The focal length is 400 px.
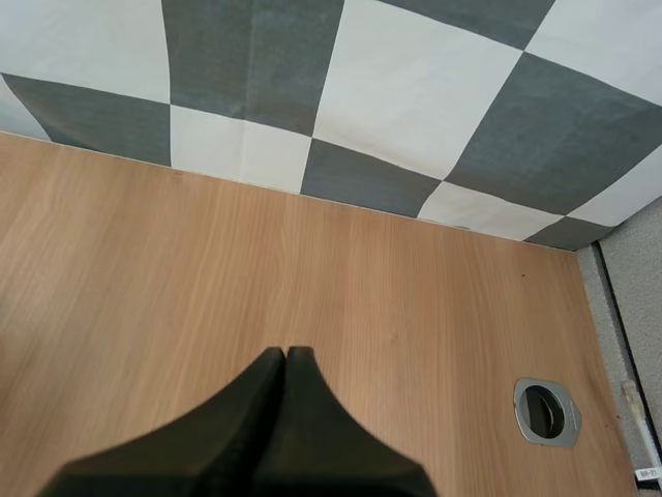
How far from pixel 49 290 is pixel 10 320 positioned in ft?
0.126

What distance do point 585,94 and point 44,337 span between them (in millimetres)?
531

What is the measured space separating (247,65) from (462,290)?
1.142 ft

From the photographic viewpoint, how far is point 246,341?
40.2 centimetres

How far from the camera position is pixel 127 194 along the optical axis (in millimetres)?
448

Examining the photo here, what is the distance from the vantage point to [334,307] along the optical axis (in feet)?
1.448

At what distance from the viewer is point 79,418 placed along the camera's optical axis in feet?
1.107

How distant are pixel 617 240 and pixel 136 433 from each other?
0.577 m

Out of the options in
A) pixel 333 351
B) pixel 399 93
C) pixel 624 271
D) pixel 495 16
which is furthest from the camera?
pixel 624 271

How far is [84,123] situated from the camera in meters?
0.439

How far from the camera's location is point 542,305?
19.98 inches

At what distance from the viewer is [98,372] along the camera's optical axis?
35.7 centimetres

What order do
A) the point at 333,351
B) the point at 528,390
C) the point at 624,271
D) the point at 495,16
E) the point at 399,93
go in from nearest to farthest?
the point at 495,16 < the point at 399,93 < the point at 333,351 < the point at 528,390 < the point at 624,271

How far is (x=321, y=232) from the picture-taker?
1.584 ft

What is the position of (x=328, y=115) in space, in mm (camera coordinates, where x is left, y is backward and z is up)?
(5, -418, 143)

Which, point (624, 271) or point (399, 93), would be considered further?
point (624, 271)

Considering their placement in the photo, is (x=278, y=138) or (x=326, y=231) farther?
(x=326, y=231)

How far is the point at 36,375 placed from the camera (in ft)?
1.132

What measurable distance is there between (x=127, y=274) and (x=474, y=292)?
393 millimetres

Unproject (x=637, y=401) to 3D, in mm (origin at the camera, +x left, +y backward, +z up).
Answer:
(-339, -442, -165)

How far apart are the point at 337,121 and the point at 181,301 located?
0.246 meters

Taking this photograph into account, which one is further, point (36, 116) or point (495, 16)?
point (36, 116)

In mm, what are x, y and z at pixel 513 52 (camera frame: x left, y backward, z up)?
(-153, -337, 170)
